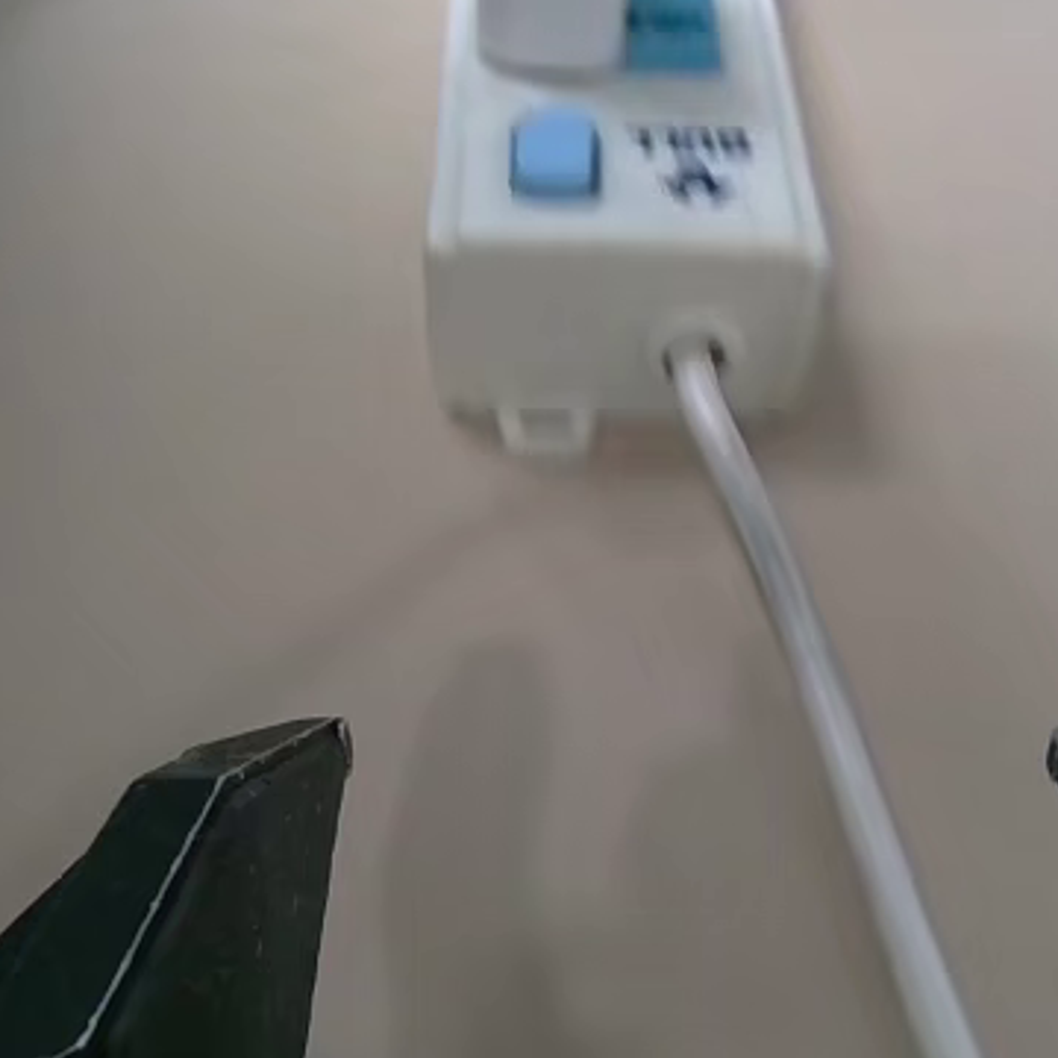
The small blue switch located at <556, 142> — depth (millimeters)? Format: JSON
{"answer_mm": 164}

